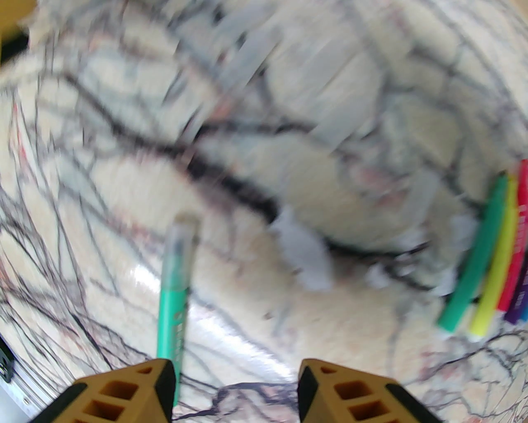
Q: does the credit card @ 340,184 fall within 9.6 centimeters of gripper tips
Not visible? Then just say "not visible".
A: not visible
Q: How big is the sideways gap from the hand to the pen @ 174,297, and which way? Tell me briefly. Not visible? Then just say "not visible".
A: 3.7 centimeters to the left.
